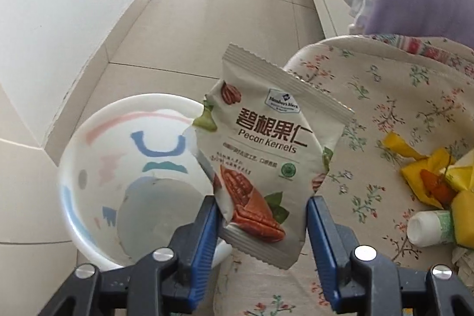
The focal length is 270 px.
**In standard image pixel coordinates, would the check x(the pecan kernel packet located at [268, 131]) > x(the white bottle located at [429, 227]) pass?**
no

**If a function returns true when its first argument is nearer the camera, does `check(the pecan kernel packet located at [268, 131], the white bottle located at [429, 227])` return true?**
yes

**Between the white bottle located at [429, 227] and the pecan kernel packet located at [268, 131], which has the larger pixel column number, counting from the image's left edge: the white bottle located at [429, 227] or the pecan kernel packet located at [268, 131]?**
the white bottle

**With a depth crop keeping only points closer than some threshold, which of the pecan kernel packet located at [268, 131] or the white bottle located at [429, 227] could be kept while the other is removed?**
the pecan kernel packet

